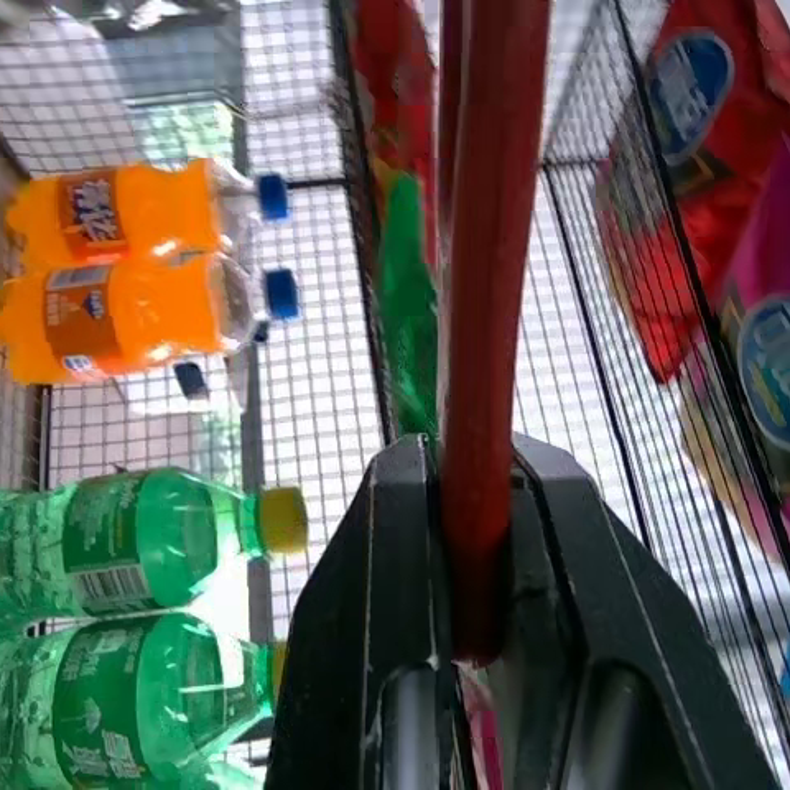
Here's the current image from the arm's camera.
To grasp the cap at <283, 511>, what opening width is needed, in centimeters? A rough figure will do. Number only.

2

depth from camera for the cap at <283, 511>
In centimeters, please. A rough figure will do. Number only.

31

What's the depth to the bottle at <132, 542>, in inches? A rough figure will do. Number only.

11

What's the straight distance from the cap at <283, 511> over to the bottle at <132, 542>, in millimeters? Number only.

69

